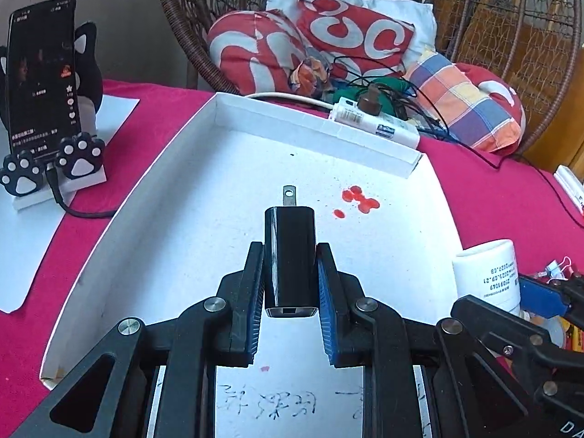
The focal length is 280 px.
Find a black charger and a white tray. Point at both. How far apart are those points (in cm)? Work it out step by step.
Black charger: pixel (290, 247), depth ≈ 10.6 cm
White tray: pixel (185, 227), depth ≈ 20.6 cm
Offset in the image plane ≈ 8.0 cm
Depth offset = 20.6 − 10.6 = 10.0 cm
Straight-line distance = √(offset in the image plane² + depth offset²) = √(8.0² + 10.0²) = 12.8 cm
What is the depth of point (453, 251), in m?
0.208
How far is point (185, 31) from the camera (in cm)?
33.9
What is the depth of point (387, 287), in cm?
20.6
